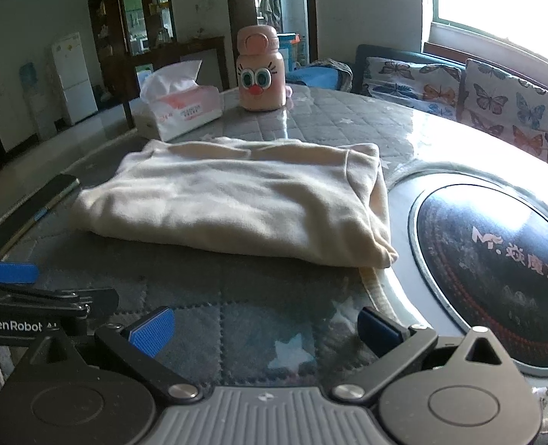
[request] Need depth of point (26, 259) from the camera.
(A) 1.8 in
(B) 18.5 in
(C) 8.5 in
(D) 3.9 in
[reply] C
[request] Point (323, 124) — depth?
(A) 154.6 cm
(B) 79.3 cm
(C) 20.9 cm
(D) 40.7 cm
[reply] D
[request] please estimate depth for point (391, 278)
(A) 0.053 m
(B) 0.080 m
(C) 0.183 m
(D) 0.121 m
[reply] C
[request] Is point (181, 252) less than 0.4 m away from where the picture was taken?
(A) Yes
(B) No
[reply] A
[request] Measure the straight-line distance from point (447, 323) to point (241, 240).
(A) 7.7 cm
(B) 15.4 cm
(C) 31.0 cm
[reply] B
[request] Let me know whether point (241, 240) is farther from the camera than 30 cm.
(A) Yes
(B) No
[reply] B
